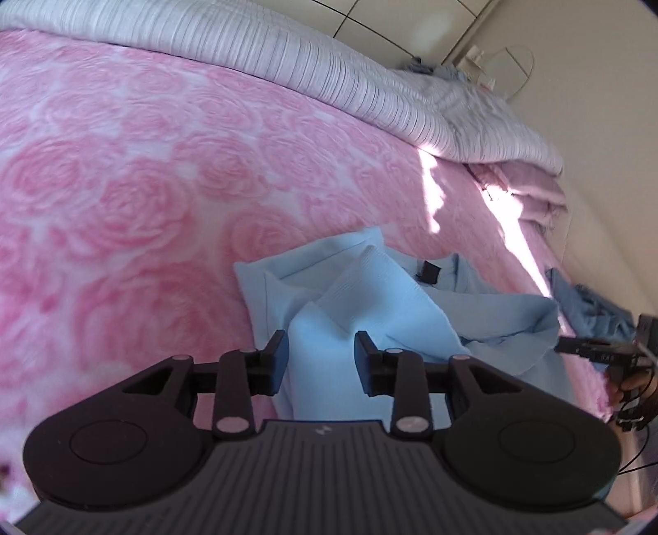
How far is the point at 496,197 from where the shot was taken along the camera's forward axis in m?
0.861

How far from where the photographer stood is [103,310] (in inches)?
6.09

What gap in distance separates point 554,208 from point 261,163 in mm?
1187

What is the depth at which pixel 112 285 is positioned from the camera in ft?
0.552

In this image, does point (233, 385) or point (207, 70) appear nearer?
point (233, 385)

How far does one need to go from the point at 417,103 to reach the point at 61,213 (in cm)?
84.3

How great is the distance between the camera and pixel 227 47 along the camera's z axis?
0.474m

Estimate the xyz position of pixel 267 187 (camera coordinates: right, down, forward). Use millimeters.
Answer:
(-62, -86, 334)

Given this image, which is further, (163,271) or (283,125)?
(283,125)

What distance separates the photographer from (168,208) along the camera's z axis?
0.788 ft

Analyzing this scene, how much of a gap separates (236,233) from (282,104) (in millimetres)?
361

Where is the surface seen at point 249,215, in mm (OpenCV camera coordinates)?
(-71, -48, 290)

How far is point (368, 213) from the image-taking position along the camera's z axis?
41.7 cm

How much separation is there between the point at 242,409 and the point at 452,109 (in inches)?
43.56

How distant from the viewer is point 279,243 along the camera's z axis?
28.6 centimetres

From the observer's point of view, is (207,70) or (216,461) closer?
(216,461)

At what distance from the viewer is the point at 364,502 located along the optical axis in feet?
0.131

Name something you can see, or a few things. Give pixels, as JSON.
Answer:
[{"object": "darker blue garment", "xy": [592, 313]}, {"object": "light blue sweatshirt", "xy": [370, 313]}]
